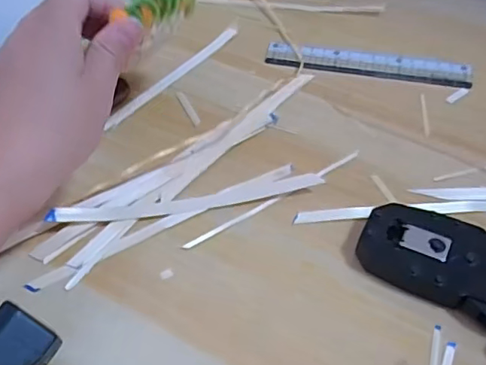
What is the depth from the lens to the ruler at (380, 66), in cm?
42.3
